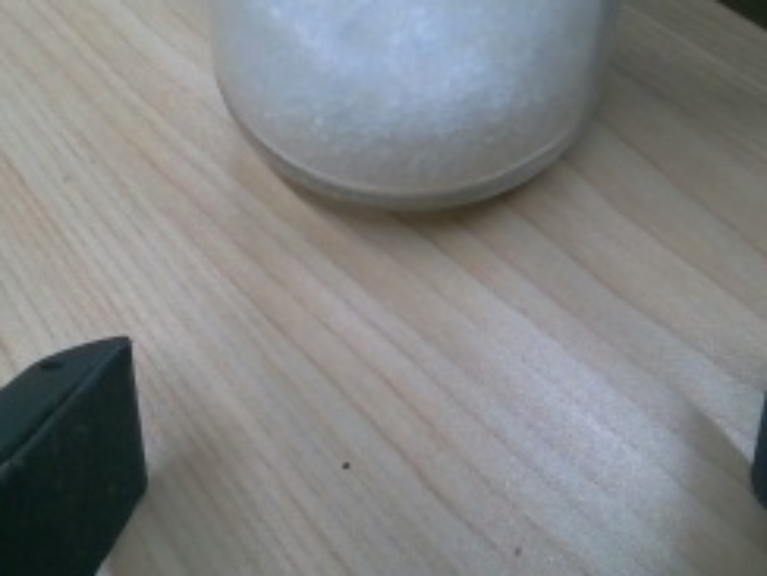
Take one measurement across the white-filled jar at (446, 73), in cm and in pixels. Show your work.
Real size: about 7.6 cm
Edges: (215, 73), (598, 73)
Size in pixels = 598 - 215 = 383 px
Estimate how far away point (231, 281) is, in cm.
13.8
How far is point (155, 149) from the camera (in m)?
0.155
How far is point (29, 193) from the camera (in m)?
0.149
